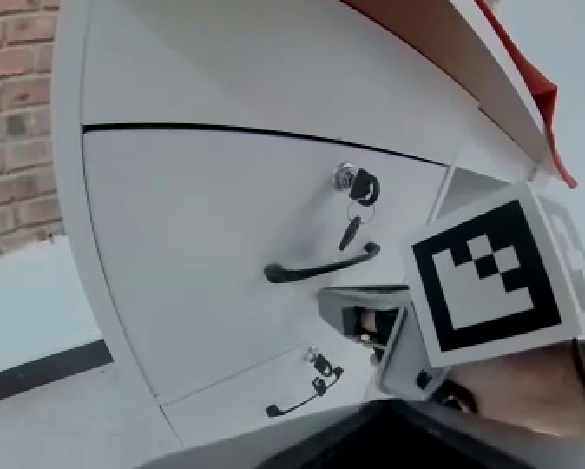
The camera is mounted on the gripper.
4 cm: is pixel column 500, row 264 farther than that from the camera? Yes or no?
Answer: Yes.
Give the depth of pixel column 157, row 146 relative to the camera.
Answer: 12 cm.
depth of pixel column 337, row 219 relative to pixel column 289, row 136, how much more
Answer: 5 cm.
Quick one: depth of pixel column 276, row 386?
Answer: 26 cm.
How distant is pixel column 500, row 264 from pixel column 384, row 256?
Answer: 19 cm.
